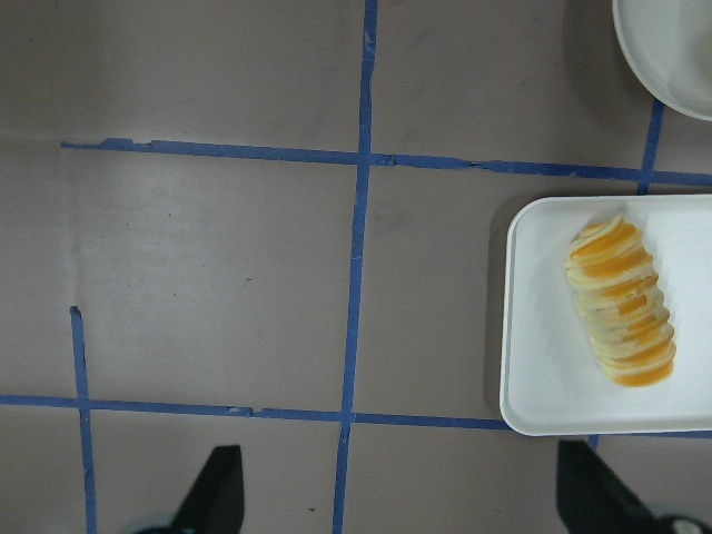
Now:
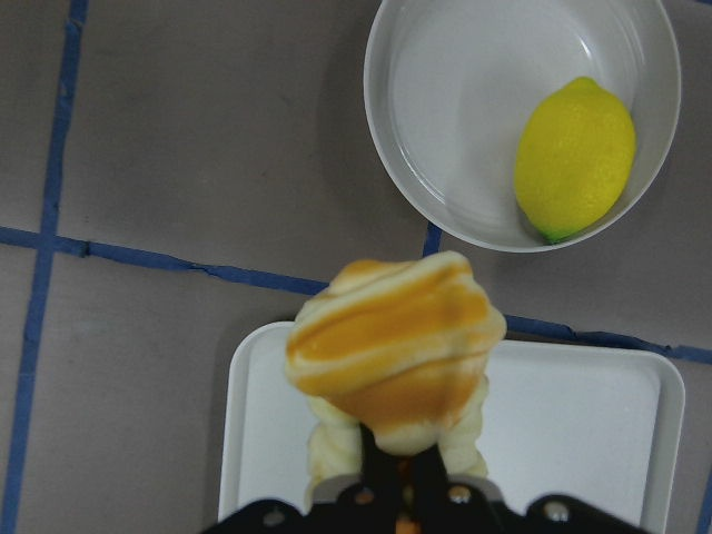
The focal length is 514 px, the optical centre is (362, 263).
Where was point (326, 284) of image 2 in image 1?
[573, 167]
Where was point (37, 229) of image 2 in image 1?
[356, 150]
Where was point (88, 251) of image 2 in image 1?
[395, 162]
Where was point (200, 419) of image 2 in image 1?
[481, 278]
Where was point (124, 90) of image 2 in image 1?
[412, 31]
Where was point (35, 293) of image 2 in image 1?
[358, 197]
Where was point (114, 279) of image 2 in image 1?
[414, 181]
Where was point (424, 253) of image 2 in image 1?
[649, 131]
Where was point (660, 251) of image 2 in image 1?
out of view
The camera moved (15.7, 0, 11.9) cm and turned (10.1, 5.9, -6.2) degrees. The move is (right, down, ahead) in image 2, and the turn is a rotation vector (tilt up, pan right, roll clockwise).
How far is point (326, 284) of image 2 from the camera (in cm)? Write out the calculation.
Match in image 1: (573, 167)
Lens distortion: small
Without the rotation = (573, 167) rotated by (-10.1, -5.9, 6.2) degrees = (515, 280)
Shift in x = 515 - 326 = 189 px
Pixels from centre = 515 - 362 = 153 px
Depth = (focal length · move right - pixels from centre · move ahead) / shift = (514 · 15.7 - 153 · 11.9) / 189 = (8069.8 - 1820.7) / 189 = 6249.1 / 189 = 33.1 cm
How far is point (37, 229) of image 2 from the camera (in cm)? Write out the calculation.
Match in image 1: (356, 150)
Lens distortion: small
Without the rotation = (356, 150) rotated by (-10.1, -5.9, 6.2) degrees = (311, 239)
Shift in x = 311 - 37 = 274 px
Pixels from centre = 311 - 362 = -51 px
Depth = (focal length · move right - pixels from centre · move ahead) / shift = (514 · 15.7 - (-51) · 11.9) / 274 = (8069.8 - (-606.9)) / 274 = 8676.7 / 274 = 31.7 cm
